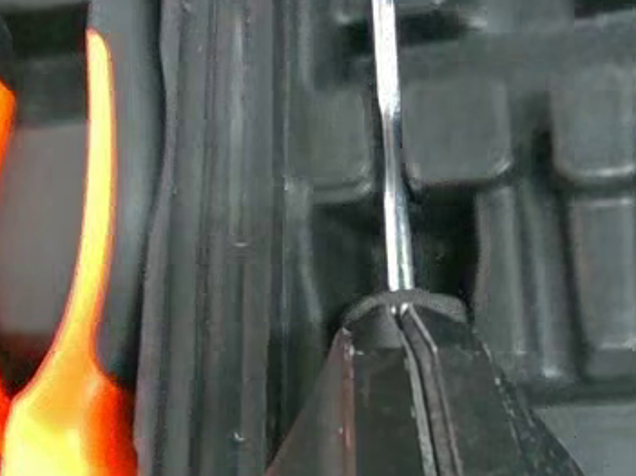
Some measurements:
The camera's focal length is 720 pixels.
Estimate the distance from the camera to the surface at x=158, y=201. Round it.
Answer: 12cm
Give me the difference in range between the screwdriver at x=386, y=131 and the surface at x=524, y=451, the first being farther. Round it.
Answer: 5cm
Which of the two, the surface at x=361, y=57 or the surface at x=86, y=456, is further from the camera?
Answer: The surface at x=361, y=57
Range to the surface at x=261, y=114? Round it.
Answer: 12cm
From the surface at x=444, y=104, how far is the surface at x=361, y=57? Round it.
Answer: 3cm
